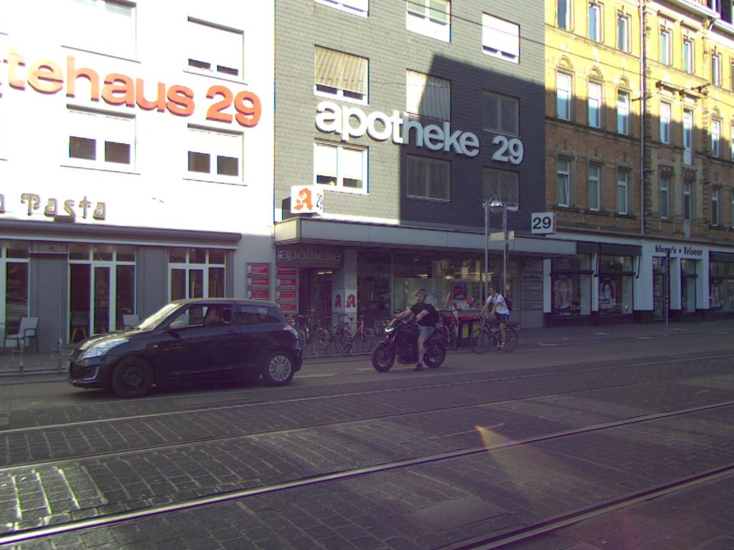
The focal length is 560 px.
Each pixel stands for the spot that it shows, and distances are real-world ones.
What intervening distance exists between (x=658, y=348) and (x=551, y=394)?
9.49 metres

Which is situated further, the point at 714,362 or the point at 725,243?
the point at 725,243

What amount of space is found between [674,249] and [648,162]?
483cm

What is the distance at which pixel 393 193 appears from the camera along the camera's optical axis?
20589mm

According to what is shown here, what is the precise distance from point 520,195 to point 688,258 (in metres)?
14.5

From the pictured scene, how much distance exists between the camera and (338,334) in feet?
48.6

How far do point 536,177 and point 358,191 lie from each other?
31.2 ft

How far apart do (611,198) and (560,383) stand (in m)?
22.1

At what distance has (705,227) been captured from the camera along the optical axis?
1336 inches

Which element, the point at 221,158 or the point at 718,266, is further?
the point at 718,266

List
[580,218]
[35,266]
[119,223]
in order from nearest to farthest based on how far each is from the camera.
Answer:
[35,266]
[119,223]
[580,218]

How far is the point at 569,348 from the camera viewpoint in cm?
1565

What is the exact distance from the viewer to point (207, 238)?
16.4 m

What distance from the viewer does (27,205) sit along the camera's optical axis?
13646 mm

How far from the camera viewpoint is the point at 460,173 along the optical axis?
74.4 ft

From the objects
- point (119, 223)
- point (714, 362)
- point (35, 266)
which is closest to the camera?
point (714, 362)

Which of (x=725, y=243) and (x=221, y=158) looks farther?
(x=725, y=243)

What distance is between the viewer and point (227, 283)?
16.8 m

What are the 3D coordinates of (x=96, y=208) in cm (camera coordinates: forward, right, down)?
(1465, -734, -173)

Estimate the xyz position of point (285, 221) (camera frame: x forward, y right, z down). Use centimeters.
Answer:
(1711, -252, -157)

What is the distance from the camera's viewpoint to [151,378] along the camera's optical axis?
27.2 ft

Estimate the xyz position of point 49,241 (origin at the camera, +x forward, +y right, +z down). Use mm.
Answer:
(13977, -8305, -860)

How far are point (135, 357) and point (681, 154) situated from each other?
107ft
